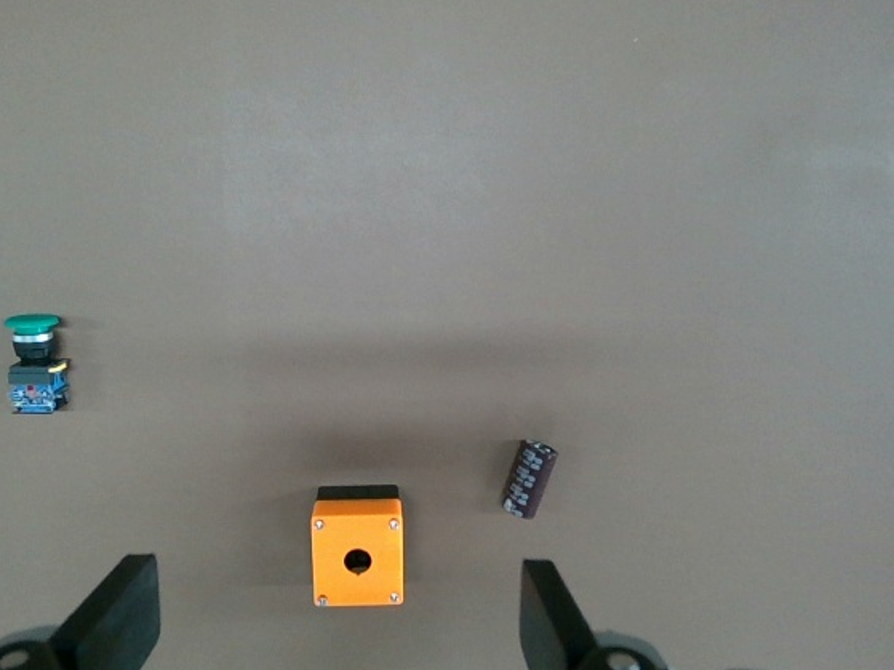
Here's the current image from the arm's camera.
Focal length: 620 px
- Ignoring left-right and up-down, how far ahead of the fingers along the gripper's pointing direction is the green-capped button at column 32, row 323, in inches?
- ~13.1 inches
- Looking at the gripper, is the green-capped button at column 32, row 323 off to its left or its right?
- Left
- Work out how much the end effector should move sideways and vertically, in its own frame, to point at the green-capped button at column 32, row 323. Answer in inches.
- Left: 10.5 inches, then up: 1.7 inches
